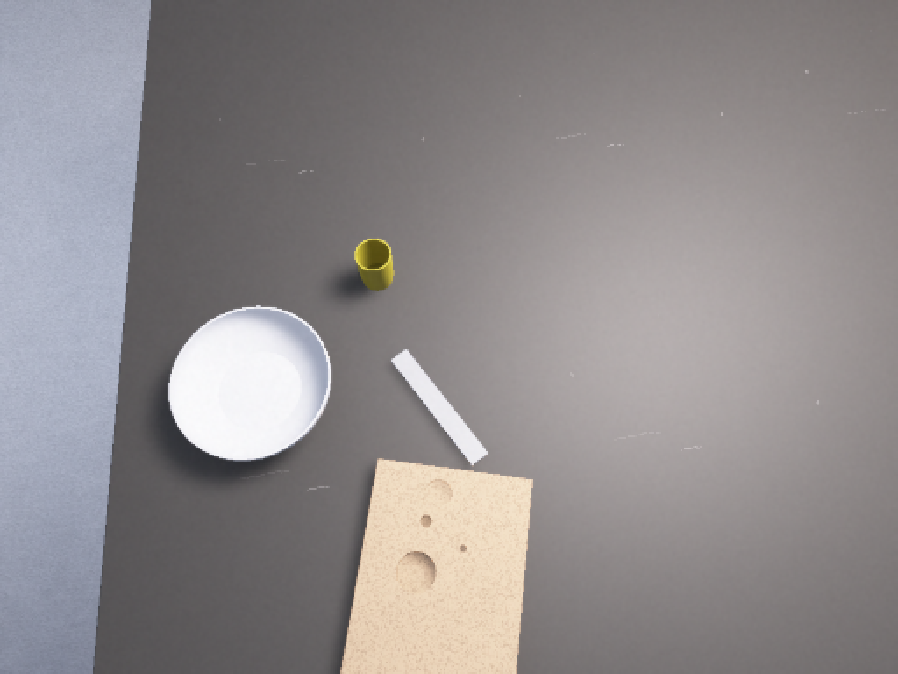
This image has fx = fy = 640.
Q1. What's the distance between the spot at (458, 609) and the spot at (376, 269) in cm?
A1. roughly 33 centimetres

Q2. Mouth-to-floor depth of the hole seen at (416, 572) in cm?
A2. roughly 1 centimetre

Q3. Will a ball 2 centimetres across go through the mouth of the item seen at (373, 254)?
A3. yes

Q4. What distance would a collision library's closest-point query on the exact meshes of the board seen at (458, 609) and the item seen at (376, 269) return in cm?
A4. roughly 19 centimetres

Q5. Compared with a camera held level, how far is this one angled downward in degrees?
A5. roughly 68°

